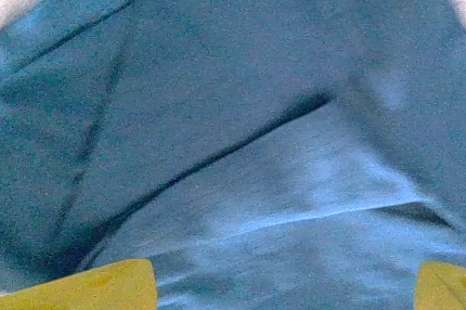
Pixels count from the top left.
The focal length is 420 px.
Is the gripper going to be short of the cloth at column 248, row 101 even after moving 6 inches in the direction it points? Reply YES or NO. NO
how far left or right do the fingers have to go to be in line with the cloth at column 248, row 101 Left 18 millimeters
